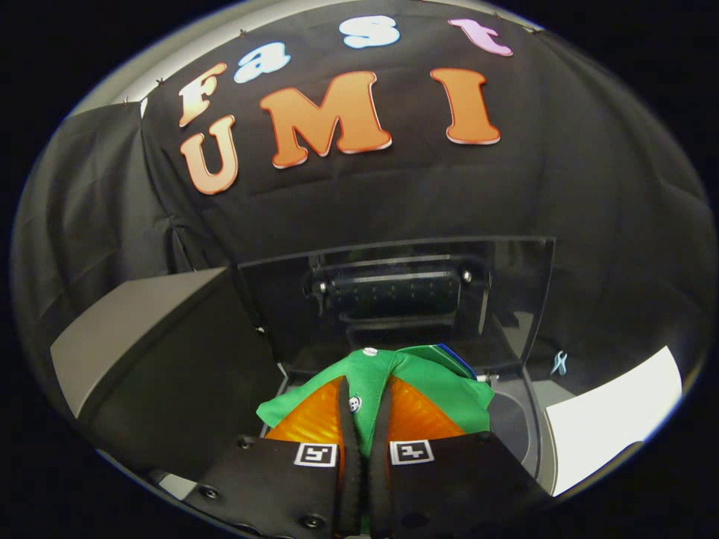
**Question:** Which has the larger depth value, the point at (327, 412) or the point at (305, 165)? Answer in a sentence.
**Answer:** Between the point at (305, 165) and the point at (327, 412), the one that lies farther from the camera is the point at (305, 165).

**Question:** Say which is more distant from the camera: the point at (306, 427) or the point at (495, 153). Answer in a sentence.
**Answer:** Of the two, the point at (306, 427) and the point at (495, 153), the farther is the point at (495, 153).

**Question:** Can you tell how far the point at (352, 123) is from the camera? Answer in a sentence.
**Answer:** The camera sees the point at (352, 123) at a depth of 0.615 metres.

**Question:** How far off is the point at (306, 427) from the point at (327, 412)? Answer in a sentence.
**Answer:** The point at (327, 412) and the point at (306, 427) sit about 0.015 metres from each other.

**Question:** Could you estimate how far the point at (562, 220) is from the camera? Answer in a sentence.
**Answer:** The depth of the point at (562, 220) is 0.598 metres.

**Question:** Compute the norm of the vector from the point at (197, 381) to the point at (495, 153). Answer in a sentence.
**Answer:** A string stretched from the point at (197, 381) to the point at (495, 153) would measure 0.912 metres.

